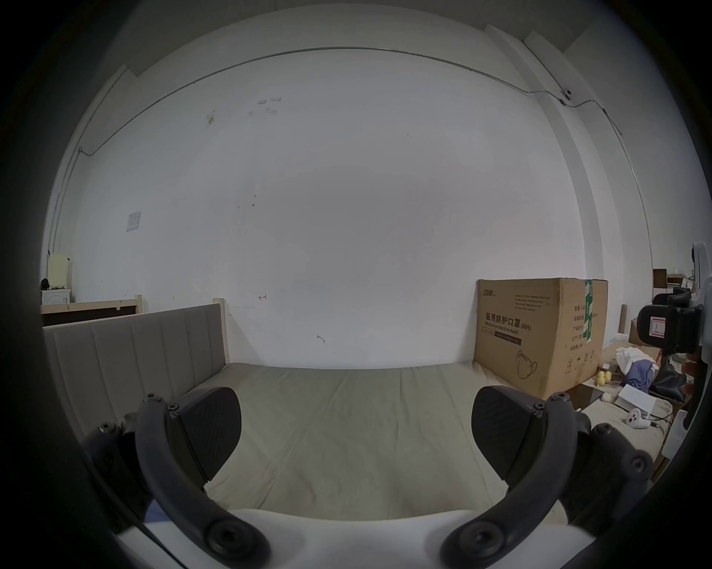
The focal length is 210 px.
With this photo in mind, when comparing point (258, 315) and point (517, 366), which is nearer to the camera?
point (517, 366)

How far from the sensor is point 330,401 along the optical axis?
74.2 centimetres

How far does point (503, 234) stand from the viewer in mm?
1144

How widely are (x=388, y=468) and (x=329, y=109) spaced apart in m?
1.835

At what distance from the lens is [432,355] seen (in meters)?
1.131

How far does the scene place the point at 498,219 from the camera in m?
1.143

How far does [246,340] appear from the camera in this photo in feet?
3.582

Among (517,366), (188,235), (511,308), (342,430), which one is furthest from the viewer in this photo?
(188,235)

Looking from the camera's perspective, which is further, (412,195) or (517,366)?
(412,195)

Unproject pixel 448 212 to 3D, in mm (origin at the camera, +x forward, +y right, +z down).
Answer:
(1132, 545, -436)

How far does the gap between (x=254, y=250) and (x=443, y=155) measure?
4.351 feet

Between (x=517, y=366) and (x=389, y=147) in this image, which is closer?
(x=517, y=366)

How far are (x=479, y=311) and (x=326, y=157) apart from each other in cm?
130.2

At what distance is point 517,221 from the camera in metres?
1.149

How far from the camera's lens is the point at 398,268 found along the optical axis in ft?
3.687

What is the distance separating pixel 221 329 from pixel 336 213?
932 millimetres

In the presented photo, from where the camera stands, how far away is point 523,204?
3.773ft

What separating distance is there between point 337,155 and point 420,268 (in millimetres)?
837

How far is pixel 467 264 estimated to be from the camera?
113.8 centimetres

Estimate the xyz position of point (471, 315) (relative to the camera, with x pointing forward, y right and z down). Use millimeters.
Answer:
(1141, 690, 184)

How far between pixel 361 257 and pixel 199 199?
1.156m

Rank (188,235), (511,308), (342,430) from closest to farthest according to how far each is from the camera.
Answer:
(342,430), (511,308), (188,235)

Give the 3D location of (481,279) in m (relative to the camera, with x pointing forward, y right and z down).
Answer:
(1.134, 0.754, -0.038)
